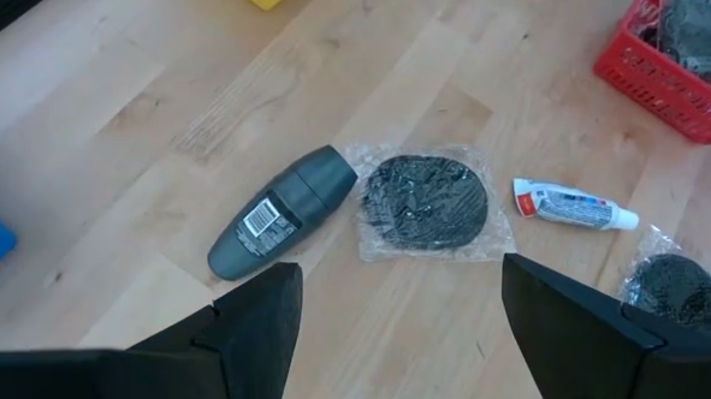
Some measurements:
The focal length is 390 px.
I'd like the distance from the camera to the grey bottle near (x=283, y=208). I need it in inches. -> Approx. 9.9 in.
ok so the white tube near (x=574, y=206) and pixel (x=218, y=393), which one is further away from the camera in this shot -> The white tube near (x=574, y=206).
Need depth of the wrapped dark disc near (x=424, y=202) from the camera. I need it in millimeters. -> Approx. 297 mm.
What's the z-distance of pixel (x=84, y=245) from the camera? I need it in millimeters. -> Approx. 266 mm.
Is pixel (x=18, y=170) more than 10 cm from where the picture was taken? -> Yes.
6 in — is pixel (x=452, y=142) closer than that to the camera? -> No.
